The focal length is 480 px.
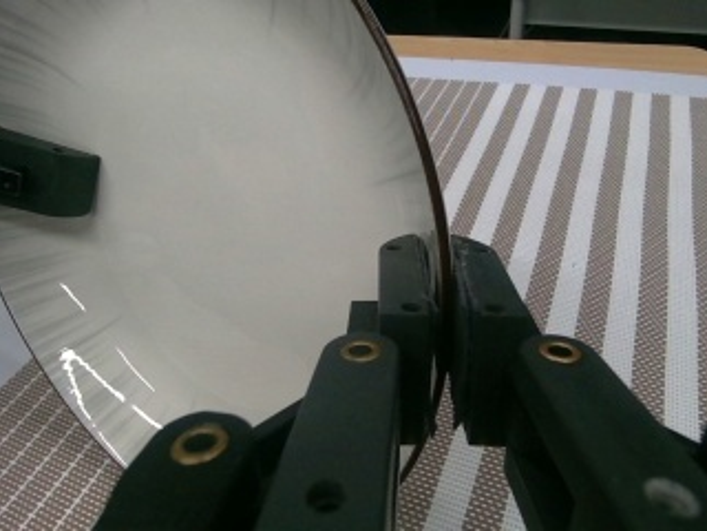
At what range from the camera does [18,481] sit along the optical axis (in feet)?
0.63

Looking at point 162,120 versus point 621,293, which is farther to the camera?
point 621,293

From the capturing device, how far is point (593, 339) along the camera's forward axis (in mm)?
184

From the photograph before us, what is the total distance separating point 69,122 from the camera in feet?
0.55

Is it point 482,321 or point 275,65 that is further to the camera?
point 275,65

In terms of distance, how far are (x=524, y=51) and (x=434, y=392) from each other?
0.41m

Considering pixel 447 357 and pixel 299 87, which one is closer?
pixel 447 357

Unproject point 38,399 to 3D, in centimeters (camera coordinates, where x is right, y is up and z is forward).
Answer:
(-13.4, -5.7, 21.6)

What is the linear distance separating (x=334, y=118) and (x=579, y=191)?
0.17 m

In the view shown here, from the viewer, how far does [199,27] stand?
131 millimetres

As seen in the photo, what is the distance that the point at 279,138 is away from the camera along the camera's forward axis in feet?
0.46

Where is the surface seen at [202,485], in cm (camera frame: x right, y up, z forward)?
(-1.6, -2.3, 5.1)

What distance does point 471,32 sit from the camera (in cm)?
165.3

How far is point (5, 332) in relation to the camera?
0.822ft

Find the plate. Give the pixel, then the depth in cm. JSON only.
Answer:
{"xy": [204, 200], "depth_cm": 16.8}

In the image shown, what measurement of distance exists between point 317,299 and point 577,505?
0.358 feet

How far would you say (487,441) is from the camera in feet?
0.26

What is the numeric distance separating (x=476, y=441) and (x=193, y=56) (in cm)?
12.6
